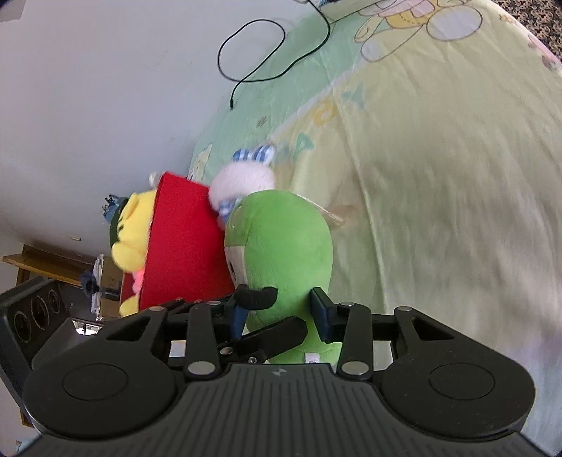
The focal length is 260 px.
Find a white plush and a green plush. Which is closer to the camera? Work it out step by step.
White plush: at (239, 178), depth ~ 29.0 cm
Green plush: at (278, 240), depth ~ 13.7 cm
Comparison: 13.7 < 29.0
Closer to the camera: green plush
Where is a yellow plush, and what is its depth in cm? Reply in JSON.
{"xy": [129, 251], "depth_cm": 27.5}
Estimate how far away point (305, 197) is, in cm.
28.0
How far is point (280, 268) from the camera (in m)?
0.135
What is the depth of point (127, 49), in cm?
44.9
